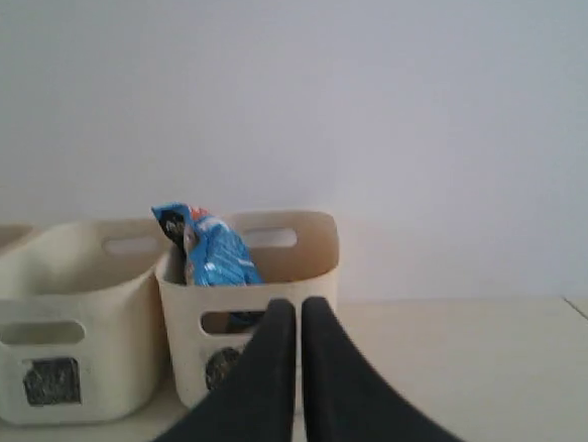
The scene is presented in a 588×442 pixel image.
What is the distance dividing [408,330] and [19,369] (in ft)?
1.398

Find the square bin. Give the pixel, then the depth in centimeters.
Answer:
(54,326), 46.6 centimeters

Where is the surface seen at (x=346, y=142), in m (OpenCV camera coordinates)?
(0.068, -0.101, 0.636)

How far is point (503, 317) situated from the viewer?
65.1 centimetres

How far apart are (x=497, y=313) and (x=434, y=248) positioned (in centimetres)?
11.5

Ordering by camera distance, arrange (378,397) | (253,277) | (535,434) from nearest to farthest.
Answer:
1. (378,397)
2. (535,434)
3. (253,277)

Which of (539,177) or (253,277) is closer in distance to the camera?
(253,277)

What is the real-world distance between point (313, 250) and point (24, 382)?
34.4 centimetres

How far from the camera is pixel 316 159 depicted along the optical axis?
0.644 m

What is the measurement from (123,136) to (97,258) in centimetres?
16.9

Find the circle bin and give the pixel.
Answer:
(302, 261)

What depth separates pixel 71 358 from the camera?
1.497ft

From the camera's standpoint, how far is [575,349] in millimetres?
567

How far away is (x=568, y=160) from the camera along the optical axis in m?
0.638

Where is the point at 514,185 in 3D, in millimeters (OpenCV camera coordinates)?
(289, -47, 650)

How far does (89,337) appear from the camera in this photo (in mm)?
449

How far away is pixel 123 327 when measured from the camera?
46.6 cm

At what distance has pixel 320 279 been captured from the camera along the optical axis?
440 millimetres
